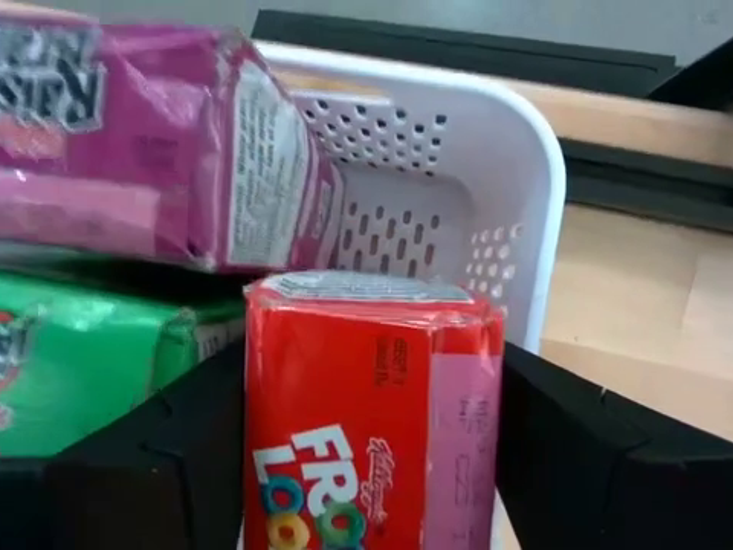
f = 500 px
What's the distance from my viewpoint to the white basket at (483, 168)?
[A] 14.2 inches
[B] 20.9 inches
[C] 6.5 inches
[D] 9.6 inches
[C] 6.5 inches

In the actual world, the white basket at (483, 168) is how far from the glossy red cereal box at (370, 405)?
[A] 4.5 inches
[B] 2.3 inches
[A] 4.5 inches

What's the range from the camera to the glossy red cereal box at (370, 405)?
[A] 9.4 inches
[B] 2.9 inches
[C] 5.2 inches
[B] 2.9 inches

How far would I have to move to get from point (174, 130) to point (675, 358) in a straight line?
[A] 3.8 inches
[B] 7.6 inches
[B] 7.6 inches

